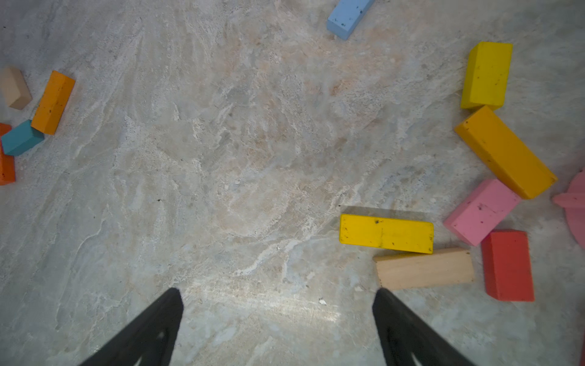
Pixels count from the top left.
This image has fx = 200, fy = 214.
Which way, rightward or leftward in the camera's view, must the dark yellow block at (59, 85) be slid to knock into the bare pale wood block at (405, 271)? Rightward.
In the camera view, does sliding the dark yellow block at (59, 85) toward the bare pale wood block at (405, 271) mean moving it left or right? Right.
